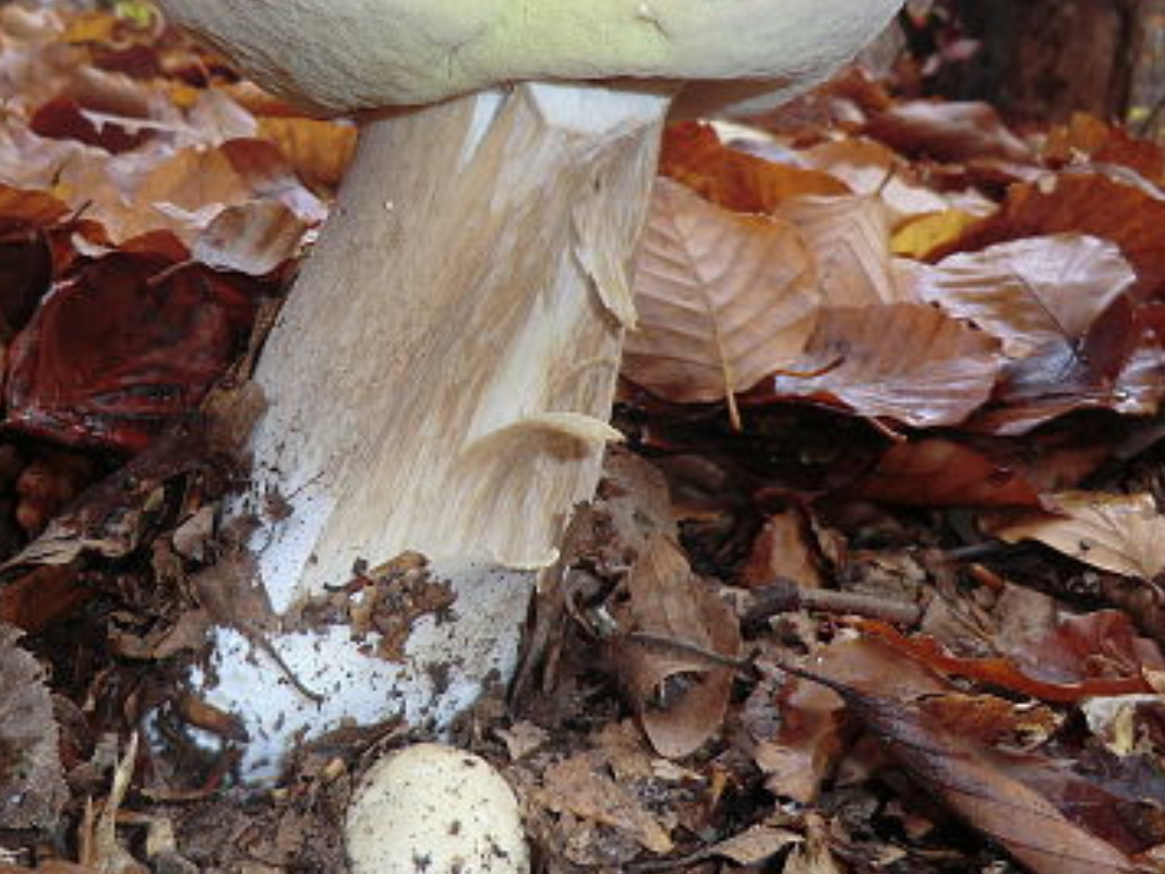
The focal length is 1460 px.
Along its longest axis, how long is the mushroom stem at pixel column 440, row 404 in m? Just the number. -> 0.13
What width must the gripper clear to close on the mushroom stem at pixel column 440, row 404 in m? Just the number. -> 0.06
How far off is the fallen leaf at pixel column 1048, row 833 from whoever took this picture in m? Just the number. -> 0.23
